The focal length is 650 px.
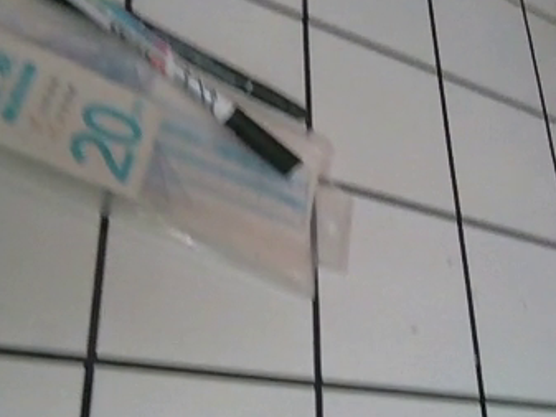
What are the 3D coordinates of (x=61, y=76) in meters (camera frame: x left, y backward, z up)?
(0.087, -0.264, 0.053)

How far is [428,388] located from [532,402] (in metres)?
0.073

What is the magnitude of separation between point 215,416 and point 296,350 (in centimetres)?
4.8

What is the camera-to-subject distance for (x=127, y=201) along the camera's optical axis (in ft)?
0.860

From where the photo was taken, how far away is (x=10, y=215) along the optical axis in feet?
0.786

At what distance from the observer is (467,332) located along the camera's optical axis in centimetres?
34.0

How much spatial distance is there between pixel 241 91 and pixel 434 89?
0.143 metres

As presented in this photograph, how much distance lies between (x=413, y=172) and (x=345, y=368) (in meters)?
0.126

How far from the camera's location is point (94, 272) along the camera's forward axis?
24.8 cm

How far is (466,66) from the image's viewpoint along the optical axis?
1.414ft

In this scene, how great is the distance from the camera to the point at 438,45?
0.424m

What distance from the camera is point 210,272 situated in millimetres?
274

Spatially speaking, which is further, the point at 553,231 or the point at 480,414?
the point at 553,231

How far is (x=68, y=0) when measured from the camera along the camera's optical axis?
279 millimetres

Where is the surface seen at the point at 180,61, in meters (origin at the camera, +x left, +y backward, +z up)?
(0.044, -0.295, 0.066)

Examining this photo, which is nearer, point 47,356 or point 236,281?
point 47,356

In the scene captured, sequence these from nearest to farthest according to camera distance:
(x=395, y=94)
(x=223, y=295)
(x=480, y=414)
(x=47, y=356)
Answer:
(x=47, y=356) → (x=223, y=295) → (x=480, y=414) → (x=395, y=94)

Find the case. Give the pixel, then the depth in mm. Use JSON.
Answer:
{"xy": [73, 107], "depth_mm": 260}
